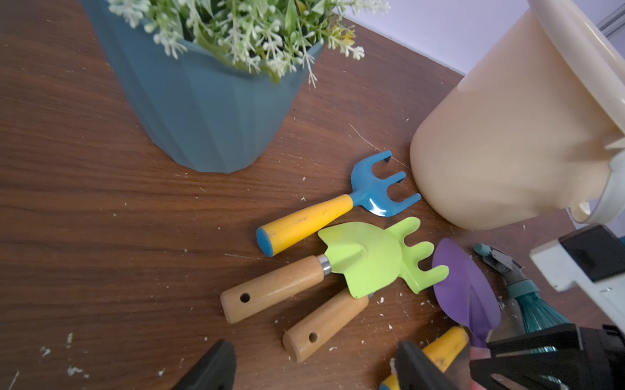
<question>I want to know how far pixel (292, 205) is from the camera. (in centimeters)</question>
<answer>~23.7 cm</answer>
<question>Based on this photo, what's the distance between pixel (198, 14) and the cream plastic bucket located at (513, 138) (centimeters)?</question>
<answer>~26.2 cm</answer>
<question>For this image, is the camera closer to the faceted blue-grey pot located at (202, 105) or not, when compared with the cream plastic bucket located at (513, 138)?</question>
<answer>yep</answer>
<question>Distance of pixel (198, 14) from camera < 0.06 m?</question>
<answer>nope</answer>
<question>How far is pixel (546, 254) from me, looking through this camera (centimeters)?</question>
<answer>~18.6 cm</answer>
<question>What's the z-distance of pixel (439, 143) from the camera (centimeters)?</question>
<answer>~28.5 cm</answer>
